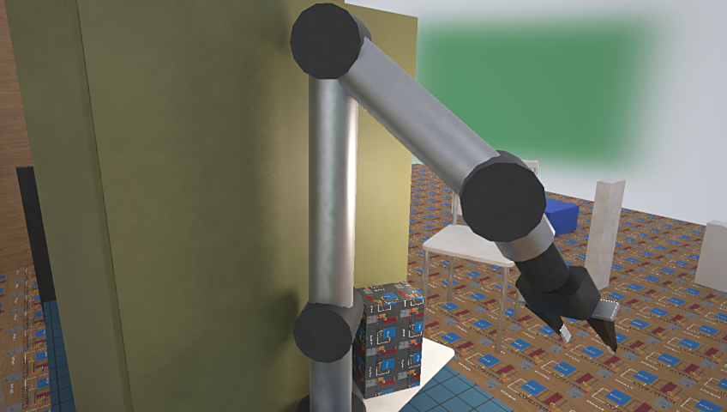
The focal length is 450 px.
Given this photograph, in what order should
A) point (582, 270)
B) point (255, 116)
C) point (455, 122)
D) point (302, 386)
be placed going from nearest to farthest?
point (455, 122) < point (582, 270) < point (255, 116) < point (302, 386)

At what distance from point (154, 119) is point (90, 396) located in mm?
389

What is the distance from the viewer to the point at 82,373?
0.598 meters

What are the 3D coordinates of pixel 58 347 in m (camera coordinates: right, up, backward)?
(-0.576, -0.267, -0.860)

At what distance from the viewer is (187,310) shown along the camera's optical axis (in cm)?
52.8

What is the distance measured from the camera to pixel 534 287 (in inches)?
19.85

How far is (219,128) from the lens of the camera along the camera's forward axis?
0.516 meters

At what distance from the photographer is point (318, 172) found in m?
0.538

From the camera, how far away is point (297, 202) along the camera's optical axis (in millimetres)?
623

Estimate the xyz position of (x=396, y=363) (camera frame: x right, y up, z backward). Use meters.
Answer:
(0.053, -0.253, -0.730)

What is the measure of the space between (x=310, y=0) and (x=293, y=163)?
20.8 centimetres

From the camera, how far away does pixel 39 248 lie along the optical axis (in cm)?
112.2

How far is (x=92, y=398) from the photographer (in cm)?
58.8

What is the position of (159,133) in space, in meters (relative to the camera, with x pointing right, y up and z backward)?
(-0.209, 0.074, -0.467)

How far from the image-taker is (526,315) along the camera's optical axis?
247.6cm

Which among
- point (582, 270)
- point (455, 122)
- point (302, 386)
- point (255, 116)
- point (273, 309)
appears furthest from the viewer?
point (302, 386)

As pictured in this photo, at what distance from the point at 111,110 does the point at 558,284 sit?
19.09 inches

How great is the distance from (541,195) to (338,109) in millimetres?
238

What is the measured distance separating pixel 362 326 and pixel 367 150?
0.899 feet

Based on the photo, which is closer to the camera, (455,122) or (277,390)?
(455,122)

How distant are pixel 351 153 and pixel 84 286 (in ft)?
1.114

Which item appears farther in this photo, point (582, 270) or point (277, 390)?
point (277, 390)

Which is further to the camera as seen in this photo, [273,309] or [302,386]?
[302,386]
